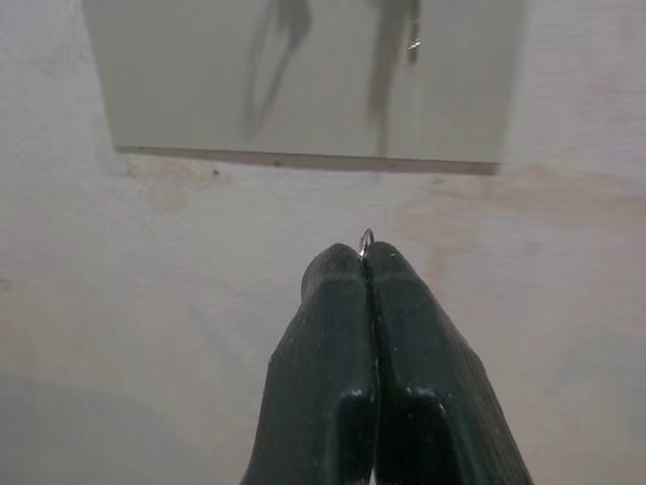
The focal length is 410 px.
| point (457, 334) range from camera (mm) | 69 |
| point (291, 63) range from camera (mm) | 263 |
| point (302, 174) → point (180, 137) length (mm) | 99 |
